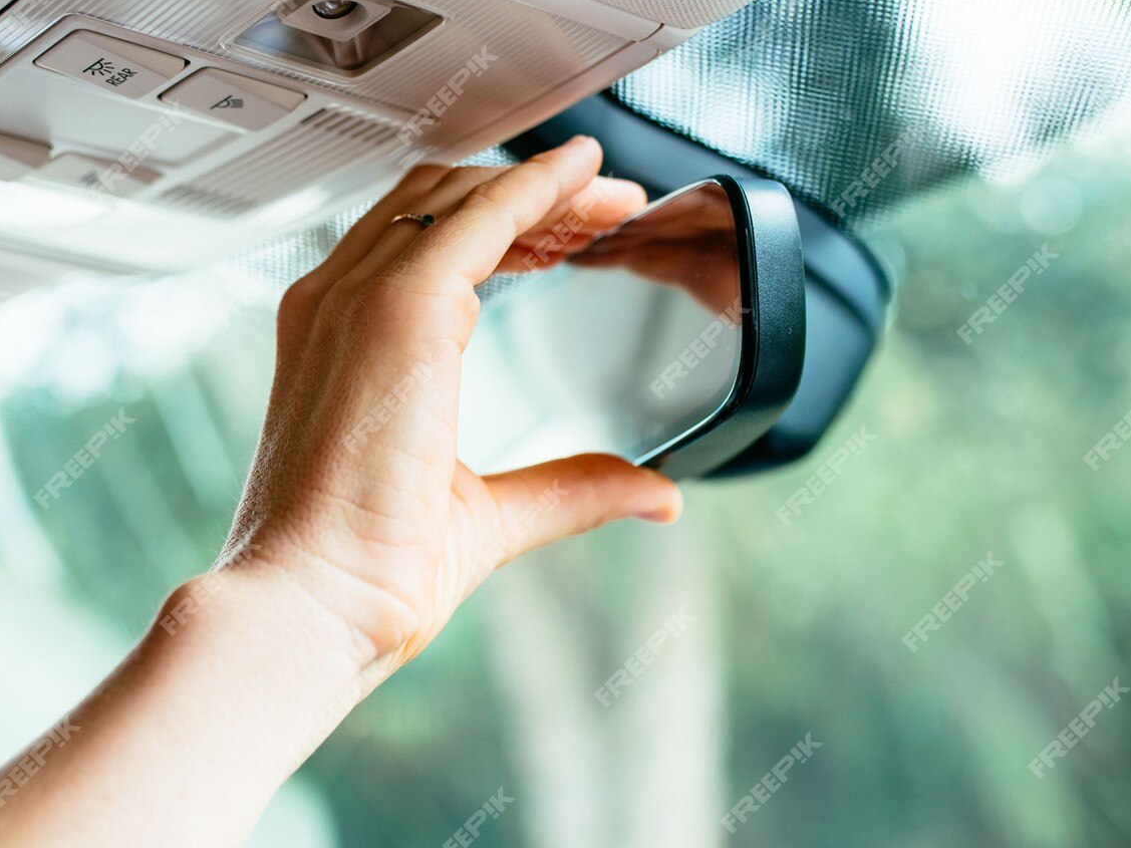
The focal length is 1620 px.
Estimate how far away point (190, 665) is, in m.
0.34
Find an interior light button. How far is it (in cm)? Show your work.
Position in the image: (112, 64)
Opposite edges: (38, 56), (181, 72)
Span in pixels = sqrt((181 - 38)**2 + (72 - 56)**2) = 144 px
Physical span ~ 3.2 cm
Depth = focal length * physical span / span in pixels = 1620 * 3.2 / 144 = 36.0 cm
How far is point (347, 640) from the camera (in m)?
0.35
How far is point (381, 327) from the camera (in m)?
0.36
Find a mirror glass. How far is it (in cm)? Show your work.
Position in the image: (610, 341)
Opposite edges: (462, 456), (737, 243)
Span in pixels = sqrt((737 - 462)**2 + (456 - 243)**2) = 348 px
Physical span ~ 9.6 cm
Depth = focal length * physical span / span in pixels = 1620 * 9.6 / 348 = 44.7 cm
